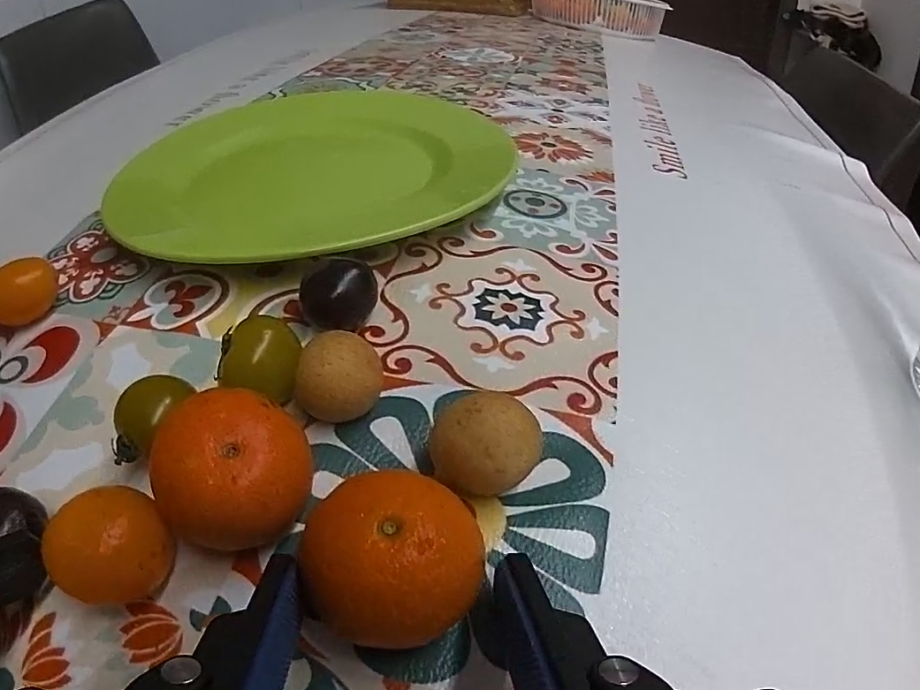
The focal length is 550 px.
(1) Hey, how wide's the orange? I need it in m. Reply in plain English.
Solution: Edge to edge, the orange spans 0.039 m.
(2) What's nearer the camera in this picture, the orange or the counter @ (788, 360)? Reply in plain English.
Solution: Measured from the camera, the closer of the orange and the counter is the orange.
